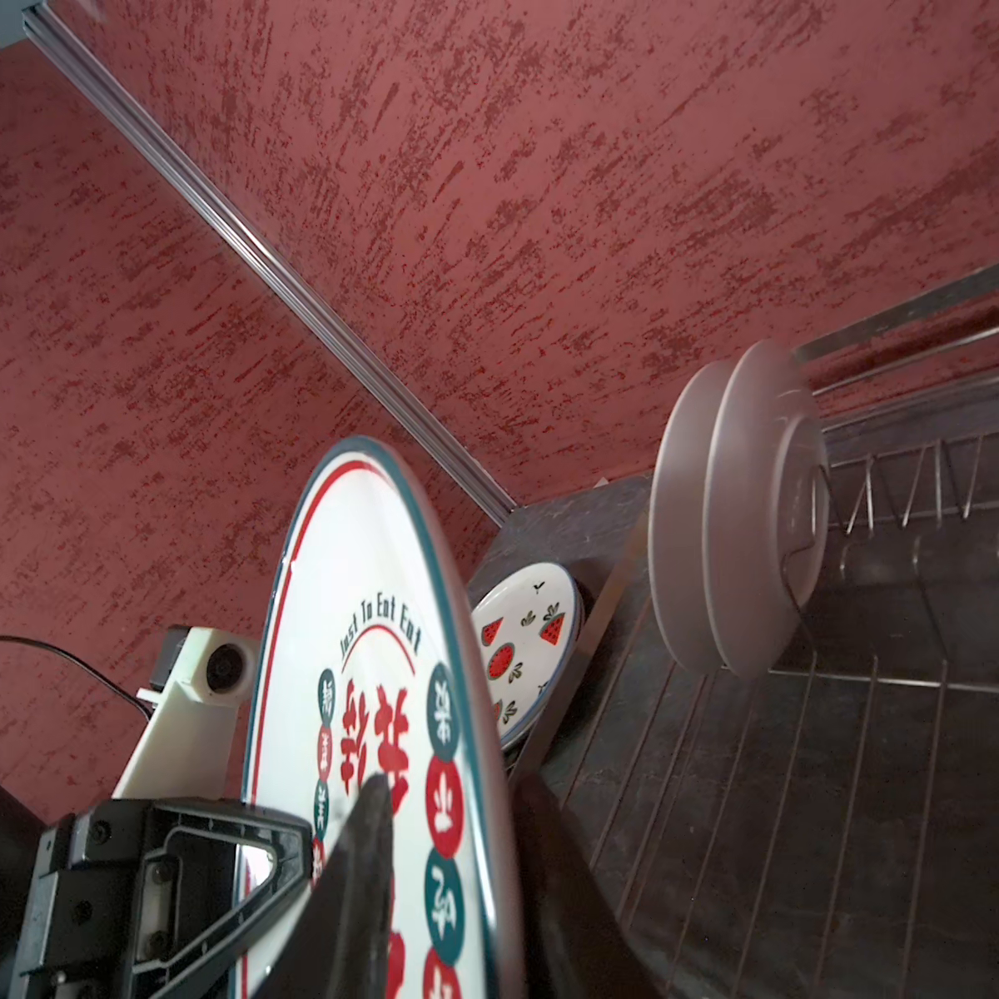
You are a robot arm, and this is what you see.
The TCP, moving up or down in the tool frame to center on the dish rack at (962, 809), needs to go 14.4 centimetres down.
The lateral offset of the dish rack at (962, 809) from the gripper fingertips is 23.1 centimetres right.
The distance separating the glossy round plate at (368, 684) from the fingertips is 6.3 centimetres.
For the fingertips to be even with the dish rack at (962, 809), the arm must advance 10.4 centimetres.
